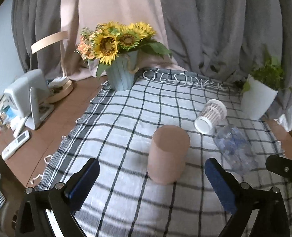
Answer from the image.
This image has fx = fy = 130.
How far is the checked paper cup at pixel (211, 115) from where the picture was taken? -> 30.7 cm
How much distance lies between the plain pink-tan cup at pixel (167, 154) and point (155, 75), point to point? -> 46.6 cm
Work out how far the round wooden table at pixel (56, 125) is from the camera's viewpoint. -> 36.5 cm
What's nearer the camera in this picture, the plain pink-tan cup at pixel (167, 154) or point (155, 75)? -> the plain pink-tan cup at pixel (167, 154)
